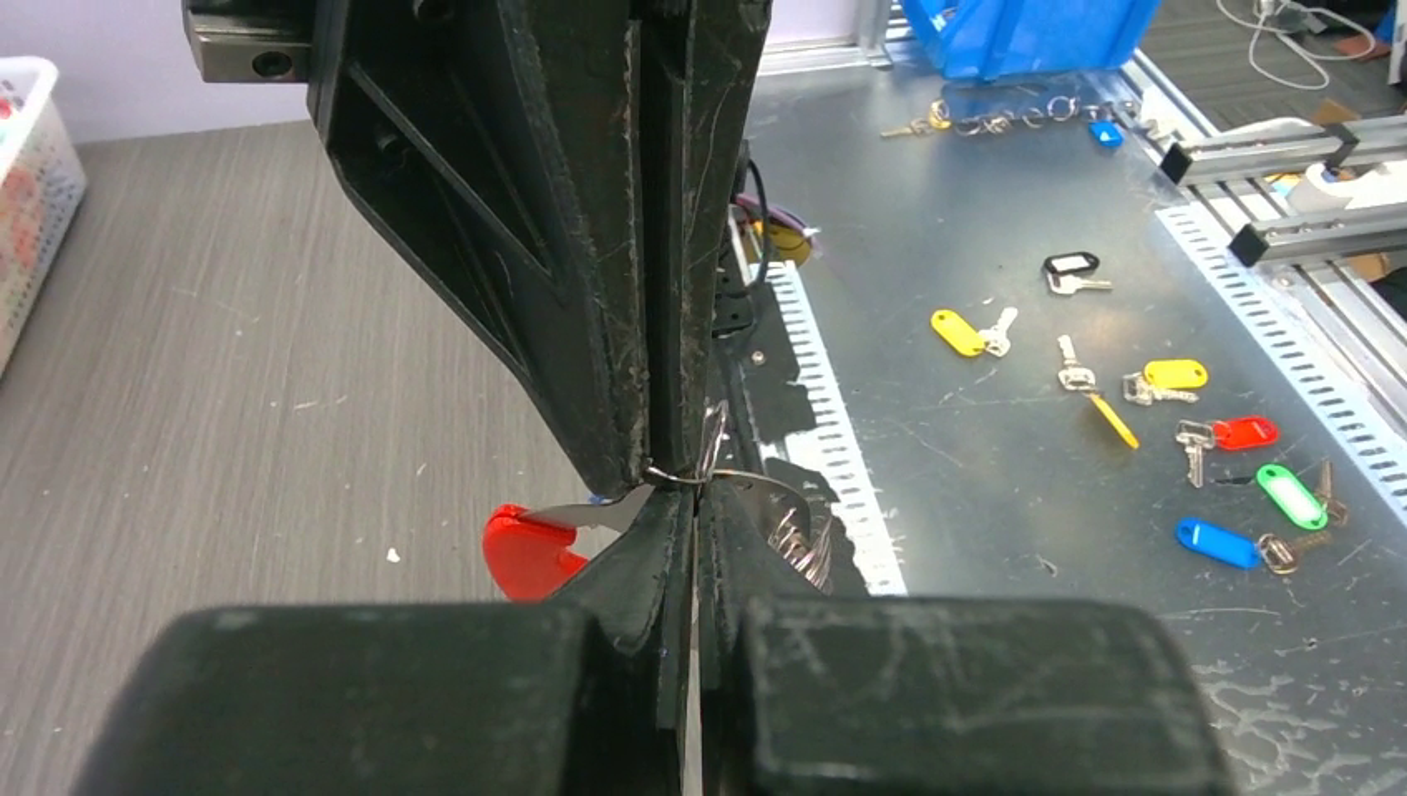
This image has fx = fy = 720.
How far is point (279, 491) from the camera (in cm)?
49.1
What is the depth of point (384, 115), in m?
0.117
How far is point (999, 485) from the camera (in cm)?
48.5
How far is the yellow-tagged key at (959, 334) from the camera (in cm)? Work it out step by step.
Physical size ≈ 4.9 cm
Opposite edges: (935, 312), (980, 353)
Size in pixels = sqrt((980 - 935)^2 + (353 - 312)^2) = 61 px
Distance = focal length * physical size / size in pixels = 720 * 4.9 / 61 = 57.8 cm
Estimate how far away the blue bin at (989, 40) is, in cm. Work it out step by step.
Physical size ≈ 22.8 cm
Opposite edges: (920, 39), (1139, 39)
Size in pixels = 1139 - 920 = 219 px
Distance = focal length * physical size / size in pixels = 720 * 22.8 / 219 = 75.0 cm
